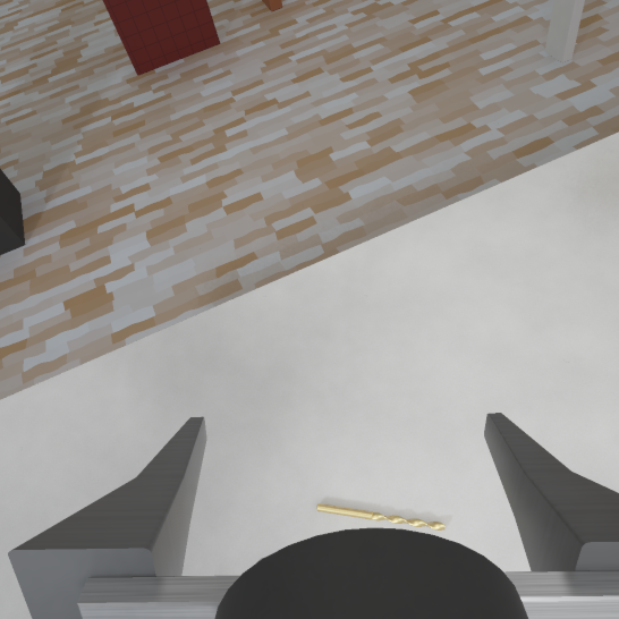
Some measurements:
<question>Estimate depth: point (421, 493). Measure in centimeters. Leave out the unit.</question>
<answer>28</answer>
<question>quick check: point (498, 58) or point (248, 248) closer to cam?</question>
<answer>point (248, 248)</answer>
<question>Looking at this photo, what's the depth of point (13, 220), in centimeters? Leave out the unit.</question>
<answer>148</answer>
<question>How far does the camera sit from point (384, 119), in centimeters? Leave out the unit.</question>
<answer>154</answer>
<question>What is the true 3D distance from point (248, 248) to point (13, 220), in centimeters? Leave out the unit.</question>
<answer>68</answer>
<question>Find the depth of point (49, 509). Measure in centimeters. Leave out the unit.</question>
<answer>31</answer>
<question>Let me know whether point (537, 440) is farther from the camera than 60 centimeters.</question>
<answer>No.</answer>
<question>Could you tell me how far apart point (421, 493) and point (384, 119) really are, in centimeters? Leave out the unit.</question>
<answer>142</answer>
